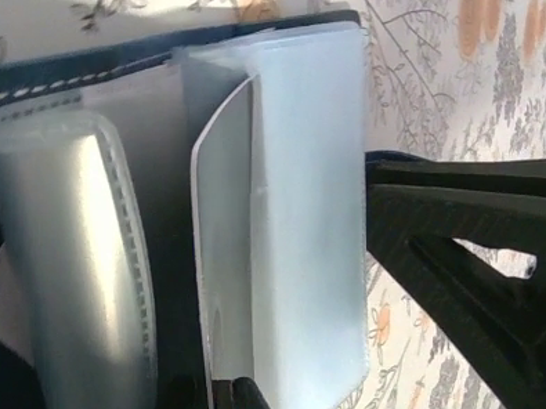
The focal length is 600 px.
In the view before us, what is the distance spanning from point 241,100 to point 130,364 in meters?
0.052

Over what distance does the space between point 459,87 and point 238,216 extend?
18.4cm

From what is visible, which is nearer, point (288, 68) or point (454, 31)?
point (288, 68)

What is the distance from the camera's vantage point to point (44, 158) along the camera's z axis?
6.7 centimetres

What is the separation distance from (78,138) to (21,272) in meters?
0.019

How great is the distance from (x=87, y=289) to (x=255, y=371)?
0.211 feet

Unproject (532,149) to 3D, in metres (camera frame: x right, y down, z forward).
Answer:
(0.192, -0.041, 0.471)

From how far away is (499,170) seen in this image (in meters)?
0.168

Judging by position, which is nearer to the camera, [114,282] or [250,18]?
[114,282]

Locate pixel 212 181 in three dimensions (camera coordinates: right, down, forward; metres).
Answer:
(-0.012, -0.004, 0.110)

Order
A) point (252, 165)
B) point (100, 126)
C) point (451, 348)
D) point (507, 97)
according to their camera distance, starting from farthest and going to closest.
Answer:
point (507, 97)
point (451, 348)
point (252, 165)
point (100, 126)

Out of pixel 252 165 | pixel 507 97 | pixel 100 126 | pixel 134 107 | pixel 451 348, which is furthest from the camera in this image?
pixel 507 97

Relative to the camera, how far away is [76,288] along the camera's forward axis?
0.074 metres

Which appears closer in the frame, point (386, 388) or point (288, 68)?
point (288, 68)

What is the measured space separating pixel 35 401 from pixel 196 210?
41mm

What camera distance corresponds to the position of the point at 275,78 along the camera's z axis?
0.116 meters

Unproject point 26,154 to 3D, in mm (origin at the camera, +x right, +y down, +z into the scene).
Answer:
(-28, -6, 66)

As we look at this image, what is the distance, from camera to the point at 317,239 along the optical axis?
0.139 m

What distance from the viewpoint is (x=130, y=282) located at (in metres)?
0.079

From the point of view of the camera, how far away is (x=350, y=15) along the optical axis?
0.164 m

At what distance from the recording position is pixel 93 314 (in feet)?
0.249

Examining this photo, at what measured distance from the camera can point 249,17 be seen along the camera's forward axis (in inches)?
4.83

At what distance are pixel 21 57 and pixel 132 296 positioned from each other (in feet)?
0.117
